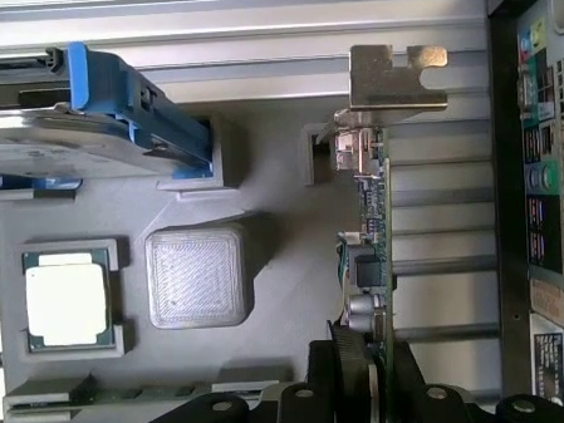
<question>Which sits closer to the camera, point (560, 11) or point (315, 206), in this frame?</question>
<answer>Point (560, 11) is closer to the camera.</answer>
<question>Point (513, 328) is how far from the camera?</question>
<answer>The depth is 25.9 centimetres.</answer>
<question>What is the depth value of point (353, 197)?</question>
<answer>It's 27.8 centimetres away.</answer>
